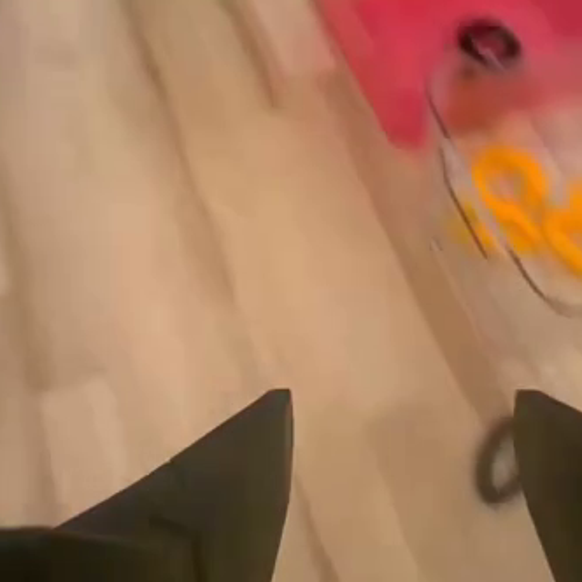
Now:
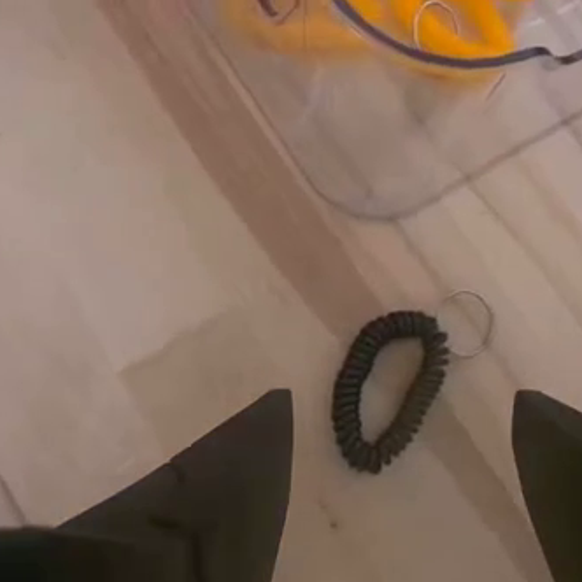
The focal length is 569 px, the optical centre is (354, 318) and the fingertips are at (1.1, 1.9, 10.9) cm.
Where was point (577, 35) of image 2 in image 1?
out of view
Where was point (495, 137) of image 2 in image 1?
out of view
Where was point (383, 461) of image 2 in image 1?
[502, 501]
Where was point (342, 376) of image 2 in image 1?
[482, 446]
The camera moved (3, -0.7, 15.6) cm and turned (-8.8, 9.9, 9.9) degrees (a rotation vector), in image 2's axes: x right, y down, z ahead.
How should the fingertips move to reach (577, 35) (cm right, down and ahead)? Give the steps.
Match in image 1: out of view, so can't triangulate
Estimated depth ≈ 25.9 cm
Right of the camera ≈ 10.3 cm
Down from the camera ≈ -13.0 cm
From the fingertips = (right, down, depth) - fingertips = (10.3, -13.0, 25.9) - (1.1, 1.9, 10.9) = (9.2, -14.9, 15.0) cm
Would closing now pinch that exact spot? no
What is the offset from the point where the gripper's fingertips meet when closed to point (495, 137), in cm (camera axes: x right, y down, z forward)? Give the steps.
Match in image 1: out of view, so can't triangulate
Estimated depth ≈ 24.0 cm
Right of the camera = (x - centre x) · depth / focal length = (495 - 354) · 24.0 / 569 = 5.9 cm
Down from the camera = (y - centre y) · depth / focal length = (137 - 318) · 24.0 / 569 = -7.6 cm
From the fingertips = (right, down, depth) - fingertips = (5.9, -7.6, 24.0) - (1.1, 1.9, 10.9) = (4.8, -9.5, 13.1) cm
Would closing now pinch that exact spot? no
